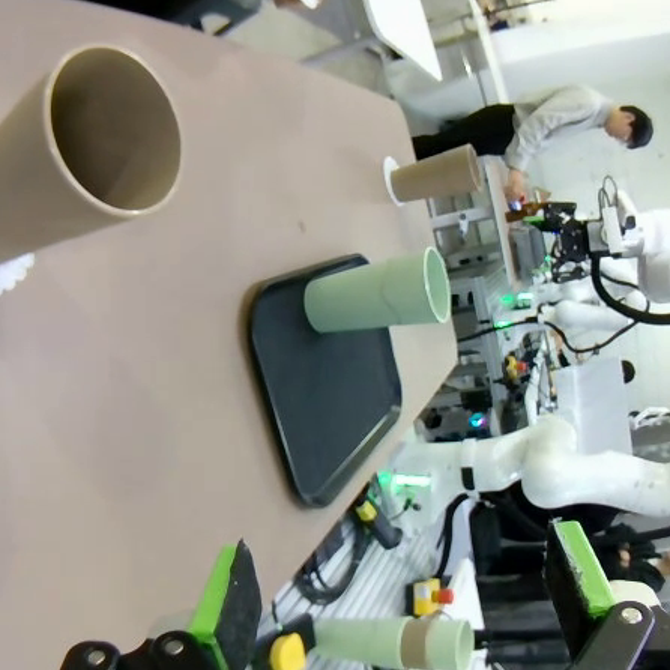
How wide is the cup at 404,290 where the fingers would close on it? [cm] 7.0 cm
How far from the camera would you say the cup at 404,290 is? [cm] 58.5 cm
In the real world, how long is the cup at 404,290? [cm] 17.2 cm
